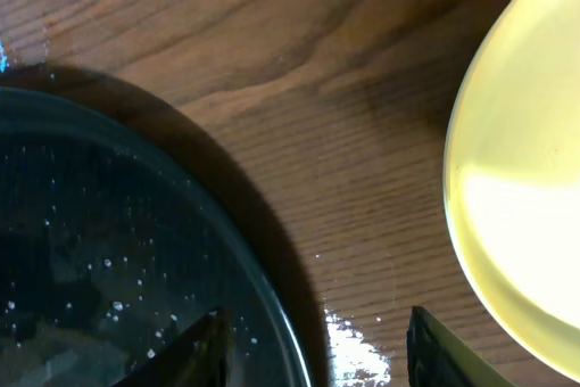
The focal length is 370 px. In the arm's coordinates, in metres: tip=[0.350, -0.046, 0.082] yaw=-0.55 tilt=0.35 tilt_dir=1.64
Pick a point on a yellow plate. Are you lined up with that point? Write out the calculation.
Yellow plate: pixel (564, 149)
Going straight down, the gripper lands at: (354, 247)
Offset right in the image ~ 0.086 m
Offset up in the image ~ 0.048 m
Image right, in the arm's axes = (cos(yaw), sin(yaw)) = (cos(-0.55), sin(-0.55)) = (0.853, -0.523)
Image up, in the arm's axes = (-sin(yaw), cos(yaw)) = (0.523, 0.853)
Move = offset right * image right + offset up * image up = 0.086 * (0.853, -0.523) + 0.048 * (0.523, 0.853) = (0.098, -0.004) m
New position = tip + move = (0.350, -0.046) + (0.098, -0.004) = (0.448, -0.050) m
Length of the move = sqrt(0.098**2 + (-0.004)**2) = 0.098 m
Lined up (within 0.02 m)? 0.098 >= 0.02, so no
